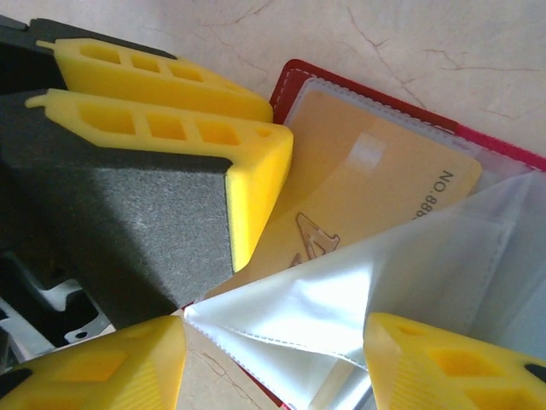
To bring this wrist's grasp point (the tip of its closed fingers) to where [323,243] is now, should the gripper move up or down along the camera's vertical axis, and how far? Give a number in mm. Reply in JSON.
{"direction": "up", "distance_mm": 24}

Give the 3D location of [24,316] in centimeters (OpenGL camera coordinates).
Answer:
(-5.6, -2.5, -7.6)

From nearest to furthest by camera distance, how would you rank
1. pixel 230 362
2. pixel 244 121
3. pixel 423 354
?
pixel 423 354 → pixel 244 121 → pixel 230 362

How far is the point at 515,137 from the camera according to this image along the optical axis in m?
0.08

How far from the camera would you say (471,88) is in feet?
0.29

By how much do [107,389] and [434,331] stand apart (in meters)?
0.07

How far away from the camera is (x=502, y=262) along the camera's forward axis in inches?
3.23

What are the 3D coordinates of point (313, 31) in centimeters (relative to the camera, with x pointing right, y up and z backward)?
(1.5, 5.8, -11.1)

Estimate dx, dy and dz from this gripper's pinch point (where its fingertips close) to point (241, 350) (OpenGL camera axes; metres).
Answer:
(-0.012, -0.019, -0.032)

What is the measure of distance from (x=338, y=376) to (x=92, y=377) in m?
0.07

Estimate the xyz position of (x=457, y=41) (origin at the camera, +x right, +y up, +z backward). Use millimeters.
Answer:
(50, 44, -89)

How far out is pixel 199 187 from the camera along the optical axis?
6.6cm

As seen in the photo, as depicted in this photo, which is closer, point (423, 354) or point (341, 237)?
point (423, 354)

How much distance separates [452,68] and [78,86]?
0.323 ft

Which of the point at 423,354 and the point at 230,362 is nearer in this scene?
the point at 423,354

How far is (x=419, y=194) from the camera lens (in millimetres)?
89

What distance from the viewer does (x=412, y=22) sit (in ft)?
0.31

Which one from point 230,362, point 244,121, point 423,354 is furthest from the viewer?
point 230,362

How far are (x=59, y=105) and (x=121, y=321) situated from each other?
5.2 centimetres

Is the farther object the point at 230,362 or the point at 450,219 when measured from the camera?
the point at 230,362

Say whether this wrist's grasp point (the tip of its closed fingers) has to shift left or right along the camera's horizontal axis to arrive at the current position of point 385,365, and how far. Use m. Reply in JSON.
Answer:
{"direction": "right", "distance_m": 0.026}

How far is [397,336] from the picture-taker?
0.07 meters

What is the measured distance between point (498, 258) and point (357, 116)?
0.171 feet

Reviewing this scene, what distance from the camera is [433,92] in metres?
0.09

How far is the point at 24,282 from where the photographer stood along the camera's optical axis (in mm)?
78

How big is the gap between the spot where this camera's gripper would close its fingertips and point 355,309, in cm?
2.4
